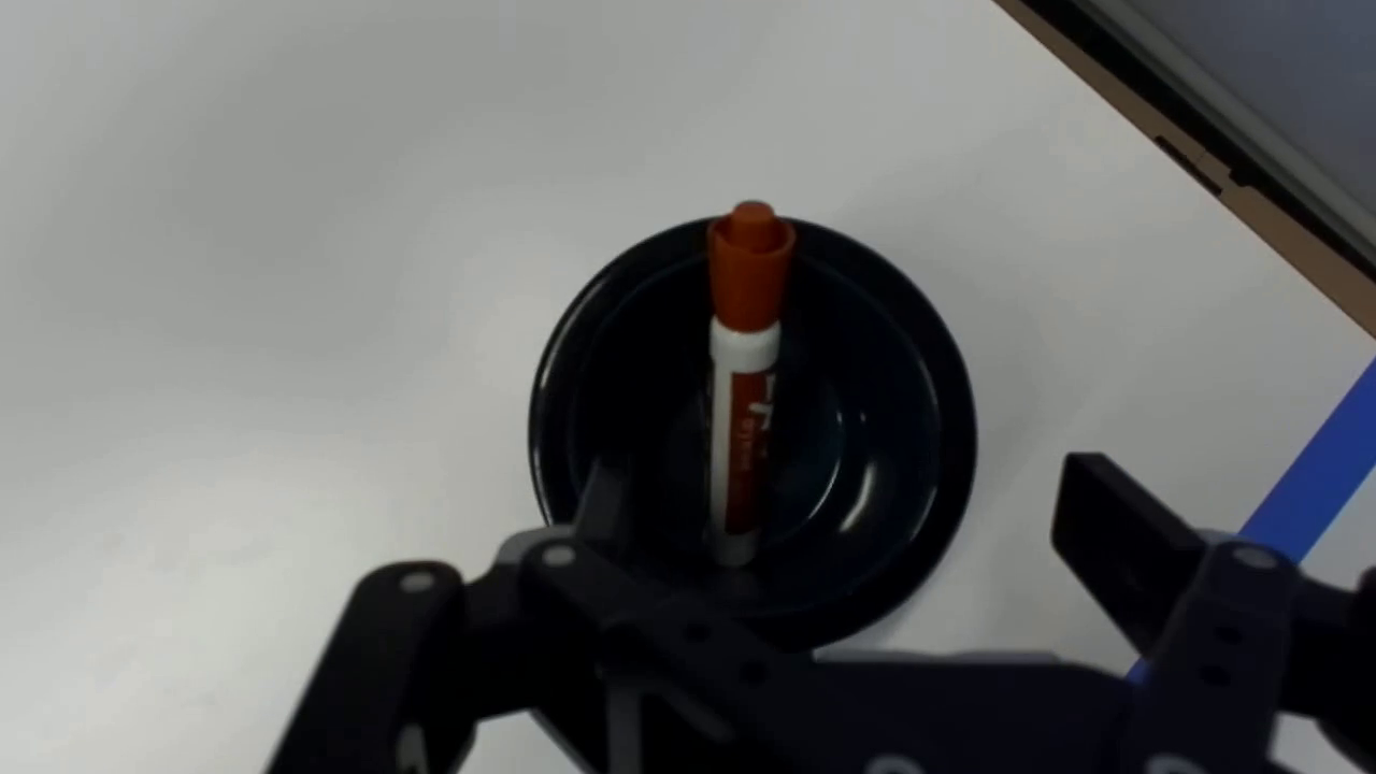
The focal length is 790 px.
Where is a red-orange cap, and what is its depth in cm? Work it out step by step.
Pixel: (753, 238)
Edge pixels: (752, 201), (752, 331)
Span in pixels = 331 - 201 = 130 px
Real span ≈ 2.9 cm
Depth = focal length * real span / span in pixels = 790 * 2.9 / 130 = 17.6 cm
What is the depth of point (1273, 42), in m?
0.934
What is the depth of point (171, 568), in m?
0.261
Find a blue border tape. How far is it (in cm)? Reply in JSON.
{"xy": [1316, 487], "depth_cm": 28.1}
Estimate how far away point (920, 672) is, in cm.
9.4
